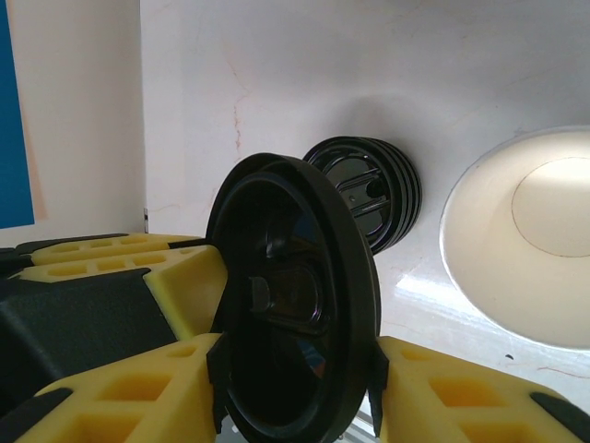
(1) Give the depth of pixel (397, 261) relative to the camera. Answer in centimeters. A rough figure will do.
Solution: 30 centimeters
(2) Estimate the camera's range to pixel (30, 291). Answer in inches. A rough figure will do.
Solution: 4 inches
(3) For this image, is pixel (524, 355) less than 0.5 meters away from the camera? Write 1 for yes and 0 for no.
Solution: 1
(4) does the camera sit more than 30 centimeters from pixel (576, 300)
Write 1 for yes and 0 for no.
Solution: 0
